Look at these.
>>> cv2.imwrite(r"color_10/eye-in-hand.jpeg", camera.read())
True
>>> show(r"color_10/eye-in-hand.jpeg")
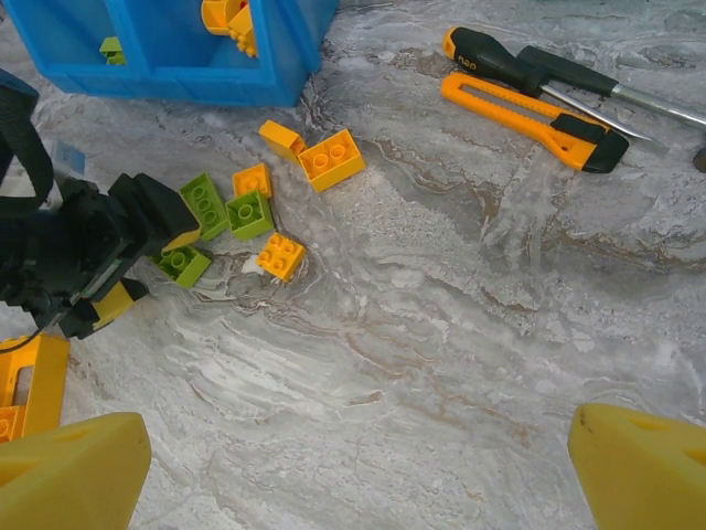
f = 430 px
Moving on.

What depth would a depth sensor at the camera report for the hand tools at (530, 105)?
33.4 centimeters
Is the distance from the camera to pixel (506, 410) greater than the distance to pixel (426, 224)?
no
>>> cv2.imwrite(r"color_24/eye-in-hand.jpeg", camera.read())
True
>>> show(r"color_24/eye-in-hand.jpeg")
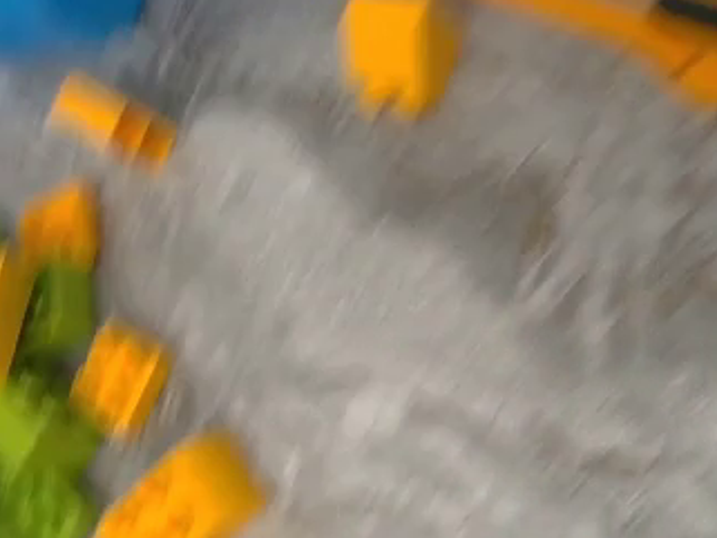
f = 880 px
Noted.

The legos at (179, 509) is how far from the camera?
29.9 centimeters
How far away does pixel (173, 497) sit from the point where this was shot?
30.4 centimeters
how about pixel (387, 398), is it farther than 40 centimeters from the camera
no
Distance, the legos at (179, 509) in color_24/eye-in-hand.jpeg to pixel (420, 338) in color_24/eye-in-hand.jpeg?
9.9 centimeters
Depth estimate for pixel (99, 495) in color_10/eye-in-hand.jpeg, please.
7.8 centimeters
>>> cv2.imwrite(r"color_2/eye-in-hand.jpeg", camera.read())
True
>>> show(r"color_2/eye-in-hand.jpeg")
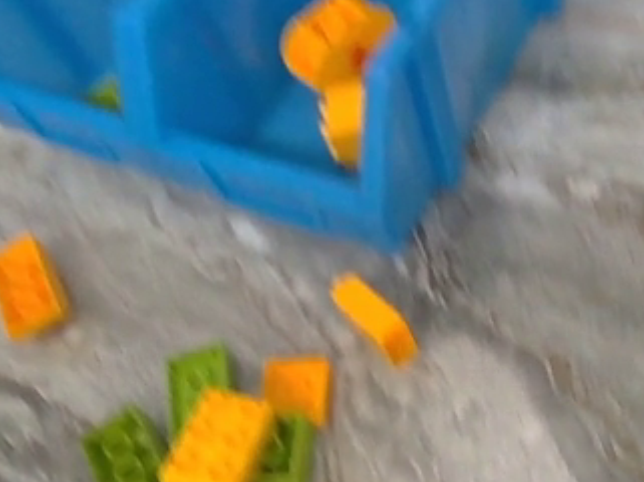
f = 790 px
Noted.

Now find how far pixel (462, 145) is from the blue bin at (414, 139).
6.0 centimeters
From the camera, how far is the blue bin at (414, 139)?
37.3 centimeters
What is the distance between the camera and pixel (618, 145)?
41.0 centimeters
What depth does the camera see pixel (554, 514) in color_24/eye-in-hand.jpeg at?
25.9 centimeters
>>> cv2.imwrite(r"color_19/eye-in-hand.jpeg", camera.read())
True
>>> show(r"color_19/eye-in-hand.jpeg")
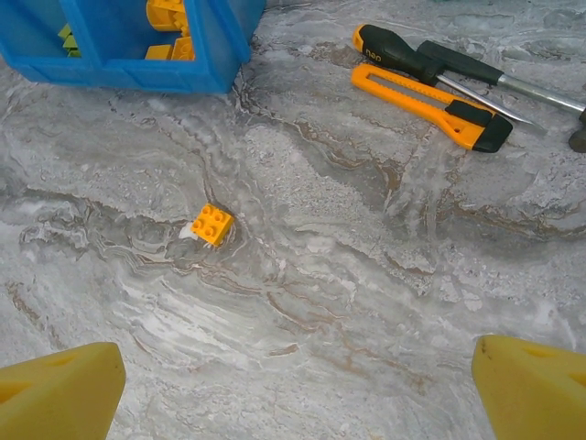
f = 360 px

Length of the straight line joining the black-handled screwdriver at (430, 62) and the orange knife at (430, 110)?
4.7 centimeters
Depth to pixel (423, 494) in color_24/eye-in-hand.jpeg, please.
28.1 centimeters
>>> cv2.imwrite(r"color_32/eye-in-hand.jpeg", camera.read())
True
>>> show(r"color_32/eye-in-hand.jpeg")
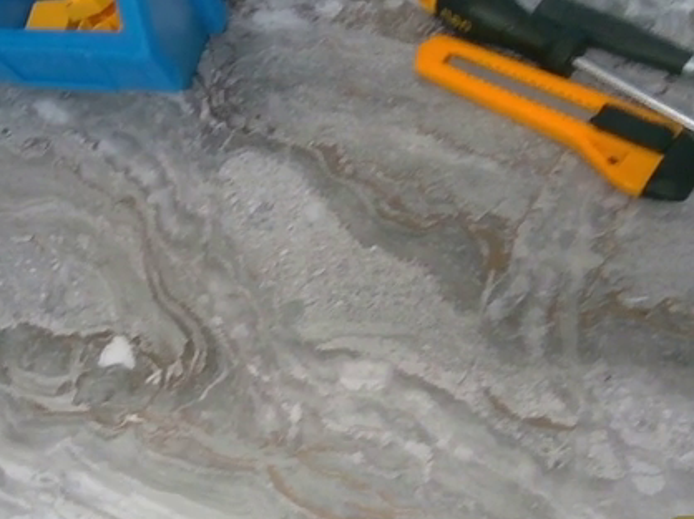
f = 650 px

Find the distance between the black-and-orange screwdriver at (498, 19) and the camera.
33.5 centimeters
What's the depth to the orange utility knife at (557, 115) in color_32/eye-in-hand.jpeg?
31.8 centimeters
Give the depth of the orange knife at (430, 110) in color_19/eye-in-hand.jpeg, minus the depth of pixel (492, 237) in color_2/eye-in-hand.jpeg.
-9.0 centimeters
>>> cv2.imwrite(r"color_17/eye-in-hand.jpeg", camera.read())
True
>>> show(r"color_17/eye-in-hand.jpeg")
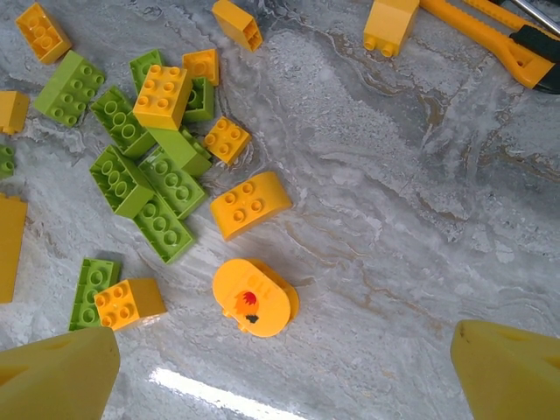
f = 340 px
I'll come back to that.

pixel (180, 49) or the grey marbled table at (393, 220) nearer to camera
the grey marbled table at (393, 220)
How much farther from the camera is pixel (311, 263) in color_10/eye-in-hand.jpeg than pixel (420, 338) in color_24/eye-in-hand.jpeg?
5.8 centimeters
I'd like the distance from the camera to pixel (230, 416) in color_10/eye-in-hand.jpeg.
32.7 centimeters
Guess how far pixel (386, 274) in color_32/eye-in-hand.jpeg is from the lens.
31.8 centimeters
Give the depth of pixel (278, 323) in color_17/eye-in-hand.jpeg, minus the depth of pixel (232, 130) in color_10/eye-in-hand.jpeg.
-19.7 centimeters
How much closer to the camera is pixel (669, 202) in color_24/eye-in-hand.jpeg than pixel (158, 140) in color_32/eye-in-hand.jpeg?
12.0 centimeters
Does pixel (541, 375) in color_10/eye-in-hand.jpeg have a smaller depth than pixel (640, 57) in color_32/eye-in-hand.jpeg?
yes
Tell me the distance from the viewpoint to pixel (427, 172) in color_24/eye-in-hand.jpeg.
31.1 centimeters
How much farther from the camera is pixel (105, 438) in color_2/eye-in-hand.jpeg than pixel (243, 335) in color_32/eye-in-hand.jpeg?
5.8 centimeters
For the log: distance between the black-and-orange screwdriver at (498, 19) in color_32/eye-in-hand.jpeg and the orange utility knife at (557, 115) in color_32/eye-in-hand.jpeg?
6.0 centimeters
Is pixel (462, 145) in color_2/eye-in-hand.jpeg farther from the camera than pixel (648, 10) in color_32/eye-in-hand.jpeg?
yes
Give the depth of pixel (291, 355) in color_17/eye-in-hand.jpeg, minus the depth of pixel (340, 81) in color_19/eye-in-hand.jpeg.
-10.6 centimeters
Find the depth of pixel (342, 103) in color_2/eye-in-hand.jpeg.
43.8 centimeters
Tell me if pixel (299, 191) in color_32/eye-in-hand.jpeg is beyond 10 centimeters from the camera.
yes
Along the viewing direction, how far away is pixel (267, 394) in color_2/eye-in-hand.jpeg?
37.7 centimeters
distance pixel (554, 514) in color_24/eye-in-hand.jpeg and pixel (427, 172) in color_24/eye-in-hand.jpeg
12.5 centimeters
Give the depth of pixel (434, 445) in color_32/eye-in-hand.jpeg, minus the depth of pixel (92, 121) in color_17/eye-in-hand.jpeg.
-5.7 centimeters
